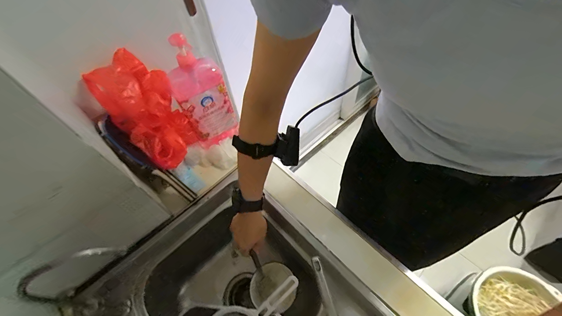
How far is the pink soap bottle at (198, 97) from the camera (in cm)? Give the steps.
Edge pixels: (180, 33), (217, 144)
Actual span ≈ 27.3 cm
Span in the image = √((217 - 180)² + (144 - 33)²) = 117 px
Focal length ≈ 240 px
Depth = focal length · actual span / span in the image = 240 · 27.3 / 117 = 56.0 cm
